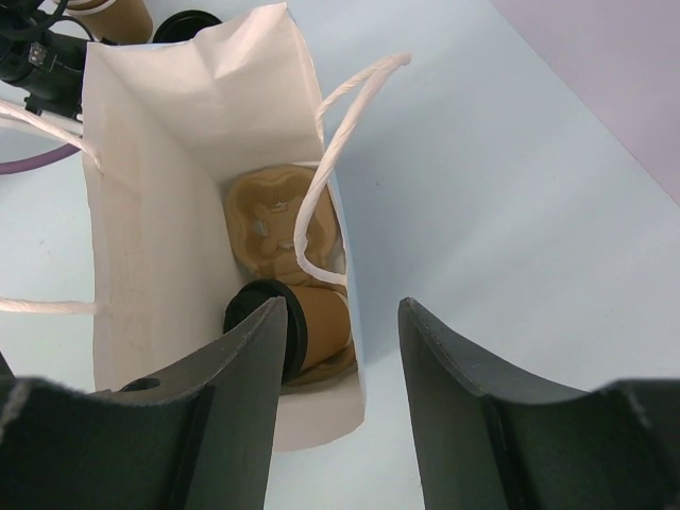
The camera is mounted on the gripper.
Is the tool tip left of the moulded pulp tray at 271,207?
nope
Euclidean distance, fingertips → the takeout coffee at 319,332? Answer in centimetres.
19.9
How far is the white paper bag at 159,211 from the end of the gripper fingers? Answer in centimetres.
17.0
